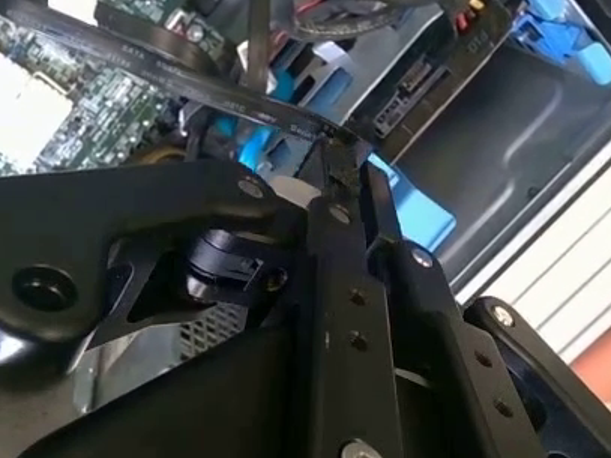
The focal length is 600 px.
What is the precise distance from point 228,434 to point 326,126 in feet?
0.318

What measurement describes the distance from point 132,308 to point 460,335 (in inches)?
2.13

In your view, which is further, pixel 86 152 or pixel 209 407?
pixel 86 152

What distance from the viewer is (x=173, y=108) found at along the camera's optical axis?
300mm

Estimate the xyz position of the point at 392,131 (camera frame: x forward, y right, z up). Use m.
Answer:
(0.190, 0.028, 0.031)

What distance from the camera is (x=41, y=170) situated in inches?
11.96

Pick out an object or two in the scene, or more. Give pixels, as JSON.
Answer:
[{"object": "flat black wire", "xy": [143, 38]}]

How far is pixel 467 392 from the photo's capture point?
8.2 centimetres

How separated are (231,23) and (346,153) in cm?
17.7

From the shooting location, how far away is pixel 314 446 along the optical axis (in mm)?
64

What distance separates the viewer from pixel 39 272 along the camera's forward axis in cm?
7.3

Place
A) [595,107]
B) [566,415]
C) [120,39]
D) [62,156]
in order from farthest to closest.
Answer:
1. [62,156]
2. [595,107]
3. [120,39]
4. [566,415]

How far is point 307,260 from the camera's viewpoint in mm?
102

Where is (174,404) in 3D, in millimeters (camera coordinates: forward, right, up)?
(71, -15, -21)

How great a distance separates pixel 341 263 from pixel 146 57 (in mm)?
78

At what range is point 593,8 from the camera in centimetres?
17.5

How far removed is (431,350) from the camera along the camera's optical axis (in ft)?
0.311

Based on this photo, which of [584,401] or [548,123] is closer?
[584,401]
